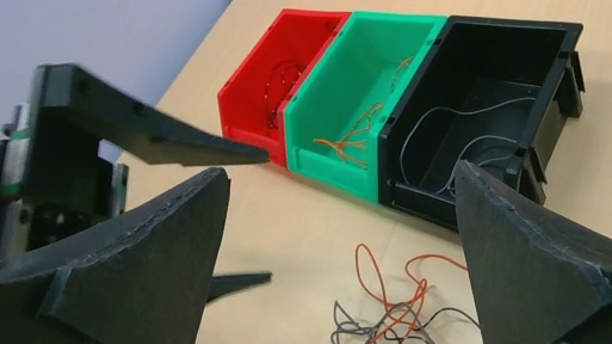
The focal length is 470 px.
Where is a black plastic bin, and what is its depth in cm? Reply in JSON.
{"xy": [514, 71], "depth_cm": 43.3}
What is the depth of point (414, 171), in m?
0.419
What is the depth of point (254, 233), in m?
0.495
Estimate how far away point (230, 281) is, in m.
0.245
